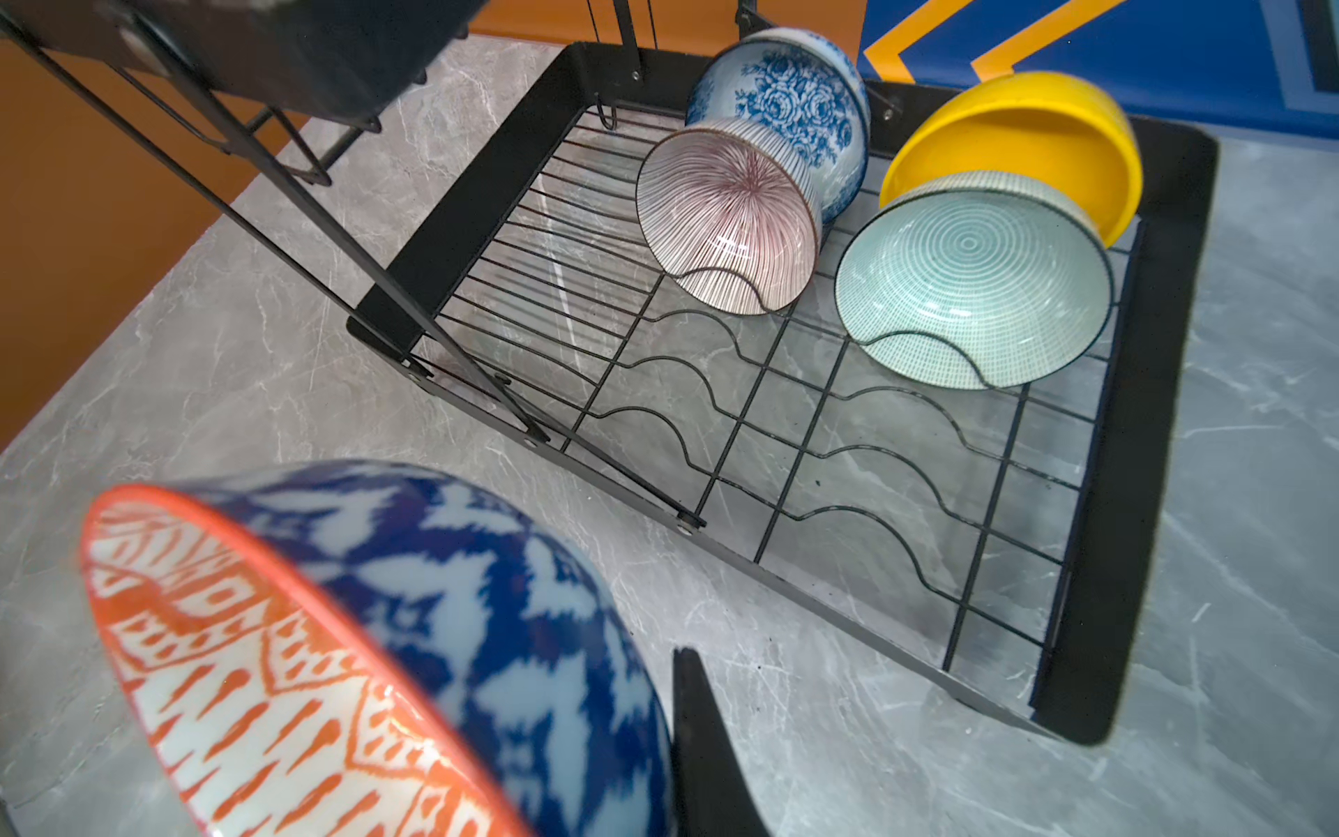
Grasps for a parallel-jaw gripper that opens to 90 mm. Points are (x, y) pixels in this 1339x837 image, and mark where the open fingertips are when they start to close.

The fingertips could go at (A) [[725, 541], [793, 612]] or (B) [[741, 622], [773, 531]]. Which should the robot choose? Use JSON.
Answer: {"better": "B", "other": "too_narrow"}

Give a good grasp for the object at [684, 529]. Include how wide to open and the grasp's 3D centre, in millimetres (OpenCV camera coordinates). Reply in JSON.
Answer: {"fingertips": [[755, 608], [780, 553]], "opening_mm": 28, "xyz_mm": [57, 81, 232]}

